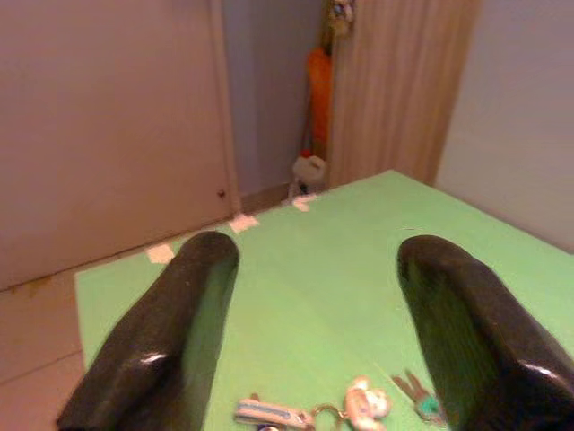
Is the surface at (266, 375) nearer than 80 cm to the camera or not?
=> Yes
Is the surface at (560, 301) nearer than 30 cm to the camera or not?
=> No
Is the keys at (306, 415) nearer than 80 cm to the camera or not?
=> Yes
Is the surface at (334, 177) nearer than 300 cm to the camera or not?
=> Yes
